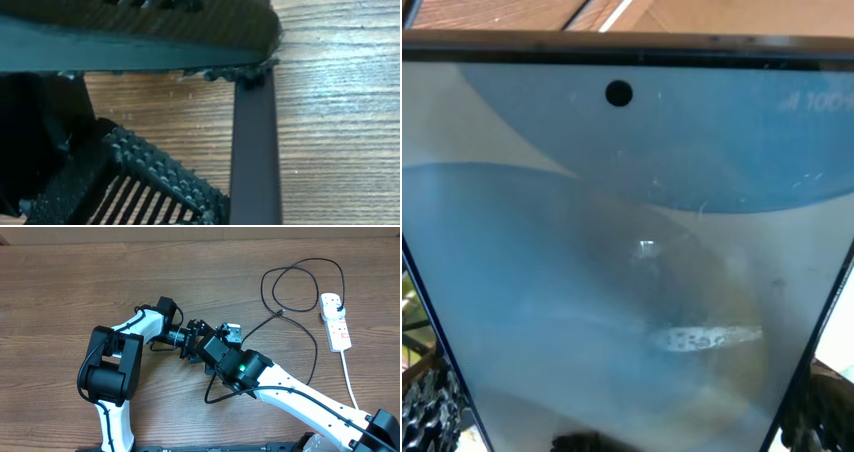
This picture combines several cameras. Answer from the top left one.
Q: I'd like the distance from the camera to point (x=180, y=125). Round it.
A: 9in
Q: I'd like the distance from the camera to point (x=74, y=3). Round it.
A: 3in
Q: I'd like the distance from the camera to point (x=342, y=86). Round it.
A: 8in
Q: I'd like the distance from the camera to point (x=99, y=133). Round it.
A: 6in
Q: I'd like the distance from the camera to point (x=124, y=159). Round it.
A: 6in
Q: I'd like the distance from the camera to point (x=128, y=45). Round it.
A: 3in
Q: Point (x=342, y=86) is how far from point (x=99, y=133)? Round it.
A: 5in
